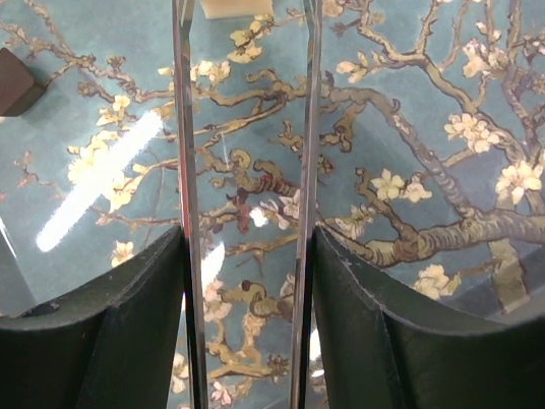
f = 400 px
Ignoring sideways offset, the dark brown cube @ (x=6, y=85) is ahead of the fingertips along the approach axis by 90 millimetres.
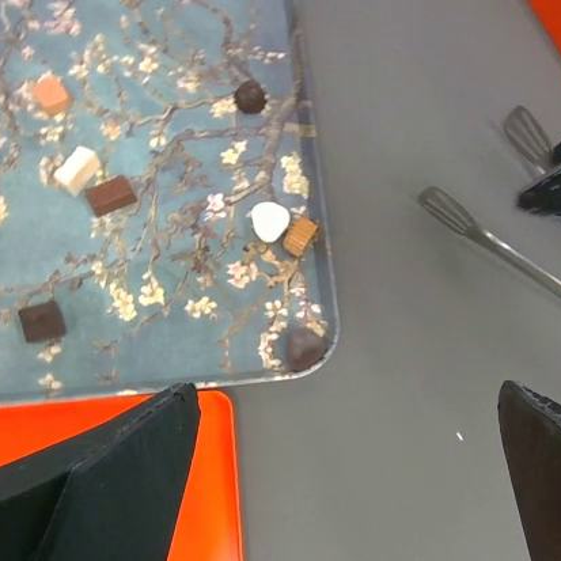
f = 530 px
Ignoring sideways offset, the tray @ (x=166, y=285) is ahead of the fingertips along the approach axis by 219 millimetres.
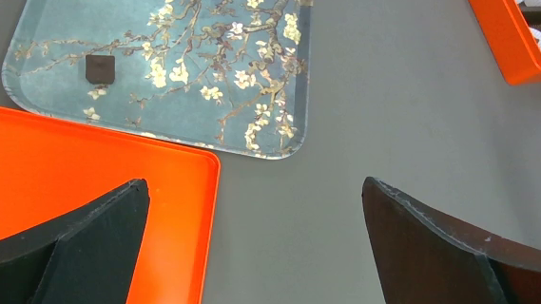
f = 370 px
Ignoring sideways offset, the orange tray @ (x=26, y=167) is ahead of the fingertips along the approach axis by 110 millimetres.
